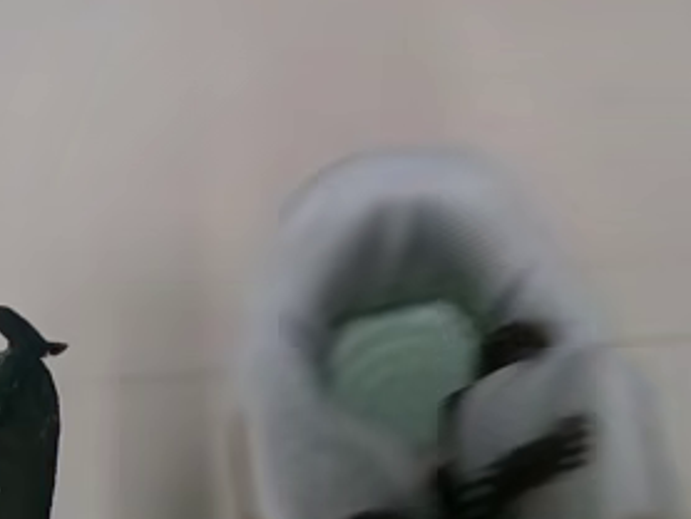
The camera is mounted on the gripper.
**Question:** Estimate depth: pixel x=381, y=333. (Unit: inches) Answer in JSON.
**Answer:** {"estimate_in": 6}

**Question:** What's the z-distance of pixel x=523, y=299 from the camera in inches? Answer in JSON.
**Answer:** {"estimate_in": 6}

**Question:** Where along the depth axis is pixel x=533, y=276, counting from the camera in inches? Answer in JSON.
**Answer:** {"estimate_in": 6}

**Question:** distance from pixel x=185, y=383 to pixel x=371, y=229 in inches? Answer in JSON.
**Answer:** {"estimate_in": 2}

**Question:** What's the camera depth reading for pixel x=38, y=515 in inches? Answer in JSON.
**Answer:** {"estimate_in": 3}

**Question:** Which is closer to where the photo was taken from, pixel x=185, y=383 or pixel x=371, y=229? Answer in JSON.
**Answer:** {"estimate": "pixel x=371, y=229"}

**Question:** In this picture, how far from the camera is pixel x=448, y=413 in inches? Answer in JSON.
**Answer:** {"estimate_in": 6}

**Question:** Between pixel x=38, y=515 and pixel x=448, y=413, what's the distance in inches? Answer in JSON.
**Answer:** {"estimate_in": 3}

